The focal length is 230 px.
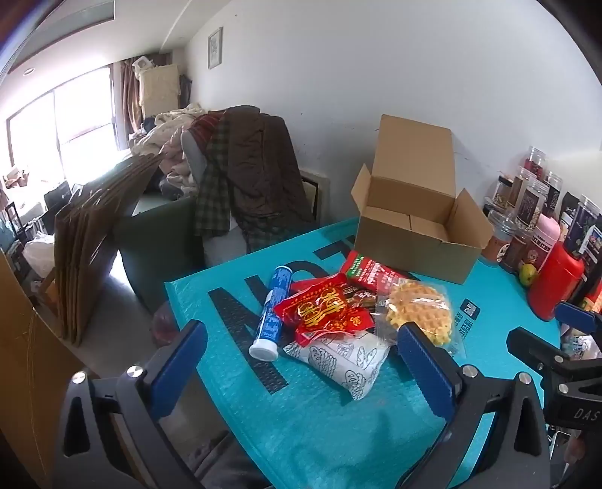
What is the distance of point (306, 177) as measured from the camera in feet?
3.59

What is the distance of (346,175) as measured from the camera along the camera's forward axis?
92.7cm

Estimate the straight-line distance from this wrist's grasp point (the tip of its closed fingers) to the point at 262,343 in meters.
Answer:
0.13

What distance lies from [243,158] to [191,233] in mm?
418

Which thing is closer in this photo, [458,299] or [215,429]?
[458,299]

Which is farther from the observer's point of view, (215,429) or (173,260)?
(173,260)

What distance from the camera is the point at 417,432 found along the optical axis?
0.17 metres

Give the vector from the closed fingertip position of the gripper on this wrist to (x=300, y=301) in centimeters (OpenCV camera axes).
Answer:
(0.1, 2.2, 14.0)

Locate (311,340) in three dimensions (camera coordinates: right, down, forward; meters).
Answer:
(0.013, 0.094, 0.239)

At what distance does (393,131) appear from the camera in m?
0.55

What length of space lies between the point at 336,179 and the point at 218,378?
925 mm

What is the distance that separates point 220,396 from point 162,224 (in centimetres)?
84.7

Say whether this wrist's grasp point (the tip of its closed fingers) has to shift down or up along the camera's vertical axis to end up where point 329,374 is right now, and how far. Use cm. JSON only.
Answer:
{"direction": "down", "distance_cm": 9.3}

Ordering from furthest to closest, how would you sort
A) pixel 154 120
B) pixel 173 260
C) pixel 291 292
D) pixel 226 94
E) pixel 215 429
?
1. pixel 154 120
2. pixel 226 94
3. pixel 173 260
4. pixel 215 429
5. pixel 291 292

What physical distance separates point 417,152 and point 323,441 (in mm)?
642

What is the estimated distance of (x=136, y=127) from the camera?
194.9 cm

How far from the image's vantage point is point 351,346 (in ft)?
0.76

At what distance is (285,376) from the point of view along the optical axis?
235 mm

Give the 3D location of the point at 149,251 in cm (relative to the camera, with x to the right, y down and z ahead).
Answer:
(-65.1, -1.3, 85.0)

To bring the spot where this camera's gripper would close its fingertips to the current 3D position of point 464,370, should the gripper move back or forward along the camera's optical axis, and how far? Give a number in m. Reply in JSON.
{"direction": "back", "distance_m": 0.070}

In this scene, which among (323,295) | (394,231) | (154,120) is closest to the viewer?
(323,295)

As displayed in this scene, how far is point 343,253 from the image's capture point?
0.42m

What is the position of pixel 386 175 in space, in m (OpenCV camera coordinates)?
(0.213, -0.195, 0.519)

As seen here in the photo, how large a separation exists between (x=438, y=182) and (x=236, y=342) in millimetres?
563

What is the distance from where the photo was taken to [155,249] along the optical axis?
2.835ft

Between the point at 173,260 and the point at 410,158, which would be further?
the point at 173,260

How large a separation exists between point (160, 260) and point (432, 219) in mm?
1050
